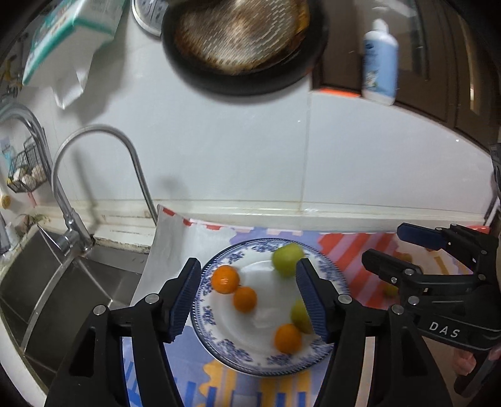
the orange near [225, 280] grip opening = 0.037 m
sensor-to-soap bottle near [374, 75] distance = 0.191 m
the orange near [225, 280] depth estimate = 0.239 m
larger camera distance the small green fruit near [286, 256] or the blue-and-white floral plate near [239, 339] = The small green fruit
